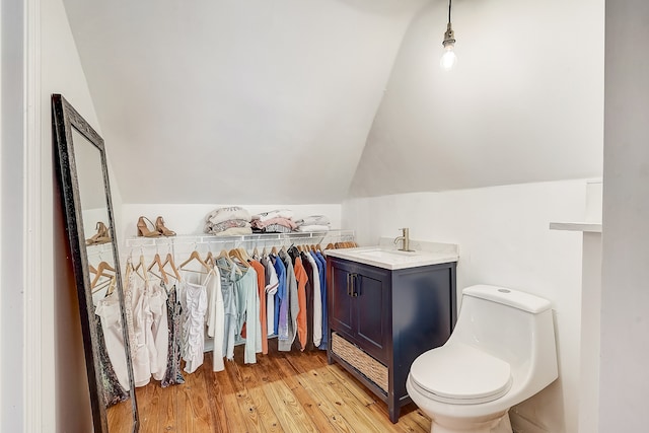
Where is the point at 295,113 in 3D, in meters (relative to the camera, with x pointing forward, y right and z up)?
(2.18, -0.21, 0.75)

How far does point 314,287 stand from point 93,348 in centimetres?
162

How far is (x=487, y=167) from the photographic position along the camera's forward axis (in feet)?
5.98

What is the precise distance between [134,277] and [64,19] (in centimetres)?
148

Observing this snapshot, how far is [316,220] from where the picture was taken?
2.83m

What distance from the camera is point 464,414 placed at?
126 cm

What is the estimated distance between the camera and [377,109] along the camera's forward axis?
2.29 meters

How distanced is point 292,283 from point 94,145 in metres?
1.58

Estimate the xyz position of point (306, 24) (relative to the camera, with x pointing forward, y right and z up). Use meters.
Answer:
(1.68, -0.10, 1.08)

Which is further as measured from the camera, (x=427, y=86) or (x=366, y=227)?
(x=366, y=227)

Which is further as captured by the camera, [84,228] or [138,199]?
[138,199]

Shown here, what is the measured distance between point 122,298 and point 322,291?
145 cm

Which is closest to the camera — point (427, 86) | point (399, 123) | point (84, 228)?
point (84, 228)

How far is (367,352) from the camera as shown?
78.6 inches

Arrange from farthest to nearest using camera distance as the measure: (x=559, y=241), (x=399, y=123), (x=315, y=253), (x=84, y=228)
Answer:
(x=315, y=253) > (x=399, y=123) > (x=559, y=241) > (x=84, y=228)

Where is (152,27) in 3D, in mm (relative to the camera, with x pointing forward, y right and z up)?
(1531, -880, 965)

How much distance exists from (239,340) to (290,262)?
916 mm

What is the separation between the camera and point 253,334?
2.31 m

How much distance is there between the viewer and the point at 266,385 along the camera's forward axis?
2.12m

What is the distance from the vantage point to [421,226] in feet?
7.65

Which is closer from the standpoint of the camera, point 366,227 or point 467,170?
point 467,170

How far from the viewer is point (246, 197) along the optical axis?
108 inches

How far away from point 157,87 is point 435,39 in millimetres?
1631
